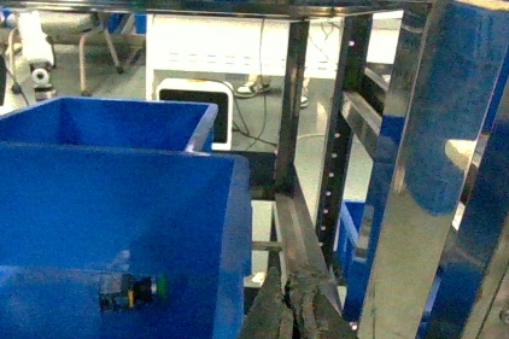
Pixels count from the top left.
**Question:** Report fingertip-to-steel shelf post at (504, 140) range. Use mm. Digits only.
**Answer:** 241

